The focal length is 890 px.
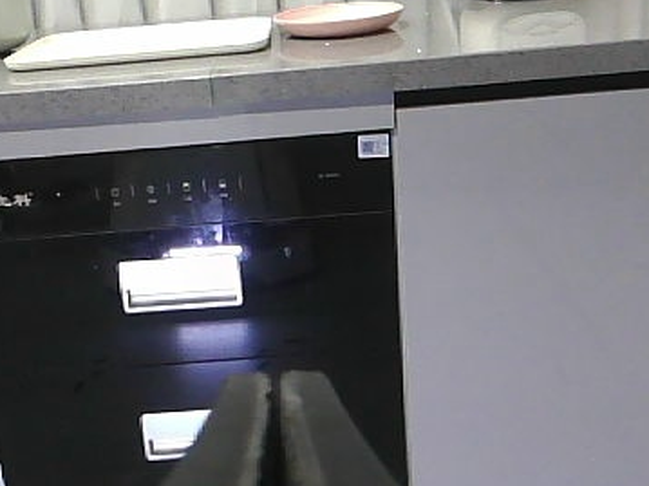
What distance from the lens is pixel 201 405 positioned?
1293mm

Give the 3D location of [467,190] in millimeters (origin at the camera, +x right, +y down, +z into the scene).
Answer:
(184, -68, 1175)

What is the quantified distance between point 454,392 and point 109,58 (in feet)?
2.223

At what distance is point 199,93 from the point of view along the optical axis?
3.623ft

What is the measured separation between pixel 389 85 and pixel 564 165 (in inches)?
9.86

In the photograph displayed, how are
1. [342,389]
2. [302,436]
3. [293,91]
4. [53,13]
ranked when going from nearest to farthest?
[302,436]
[293,91]
[342,389]
[53,13]

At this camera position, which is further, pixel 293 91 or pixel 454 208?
pixel 454 208

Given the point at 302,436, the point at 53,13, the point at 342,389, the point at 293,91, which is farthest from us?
the point at 53,13

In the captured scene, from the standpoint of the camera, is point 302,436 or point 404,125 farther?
point 404,125

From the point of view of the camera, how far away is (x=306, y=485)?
9.0 centimetres

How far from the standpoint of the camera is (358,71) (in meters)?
1.102

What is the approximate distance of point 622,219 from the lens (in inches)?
47.03

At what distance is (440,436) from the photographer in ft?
4.328

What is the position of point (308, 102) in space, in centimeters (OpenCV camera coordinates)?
(-2.0, -17.7, 112.4)

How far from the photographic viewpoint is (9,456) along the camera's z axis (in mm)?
1314

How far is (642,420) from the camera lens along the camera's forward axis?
4.320 feet

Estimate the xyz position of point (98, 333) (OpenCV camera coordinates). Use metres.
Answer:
(-0.315, 0.127, 1.244)

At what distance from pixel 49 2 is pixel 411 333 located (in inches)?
38.19

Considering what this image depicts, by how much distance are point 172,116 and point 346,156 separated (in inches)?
8.96

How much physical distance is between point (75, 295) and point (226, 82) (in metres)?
0.370

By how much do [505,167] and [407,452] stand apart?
450 millimetres

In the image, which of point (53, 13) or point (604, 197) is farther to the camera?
point (53, 13)

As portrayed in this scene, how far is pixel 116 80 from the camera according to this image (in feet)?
3.699
